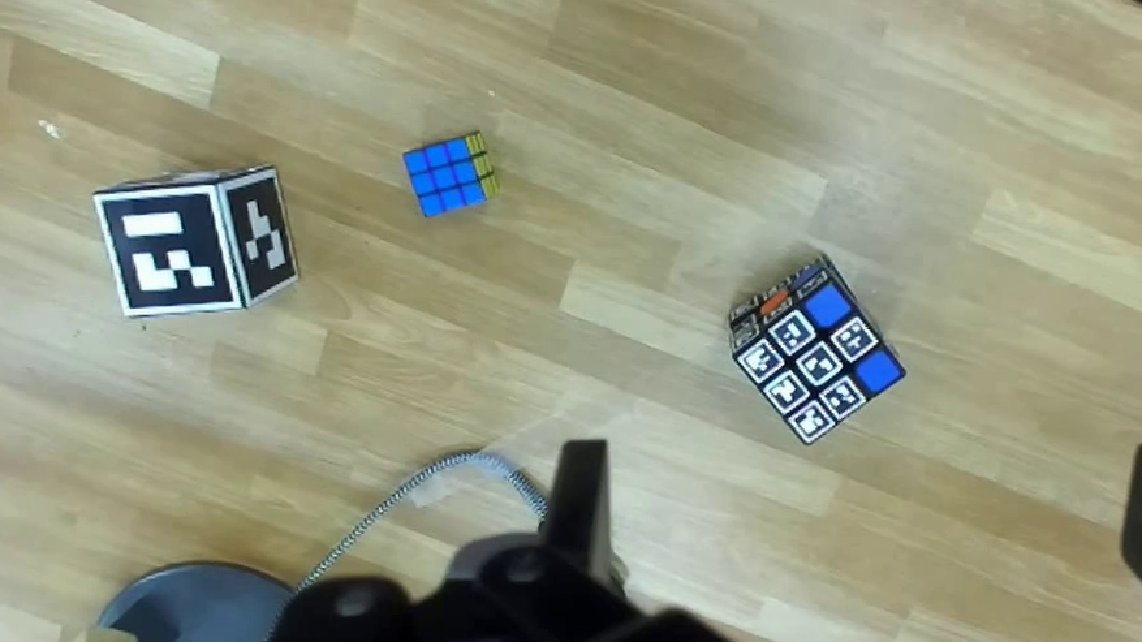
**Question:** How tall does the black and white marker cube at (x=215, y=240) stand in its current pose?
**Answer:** 58 millimetres

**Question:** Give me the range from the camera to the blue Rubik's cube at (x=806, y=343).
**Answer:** 408 millimetres

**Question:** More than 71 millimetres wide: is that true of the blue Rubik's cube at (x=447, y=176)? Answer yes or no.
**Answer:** no

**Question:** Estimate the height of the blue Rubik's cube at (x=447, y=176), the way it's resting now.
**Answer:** 29 millimetres

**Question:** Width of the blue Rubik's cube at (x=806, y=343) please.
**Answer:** 55 millimetres

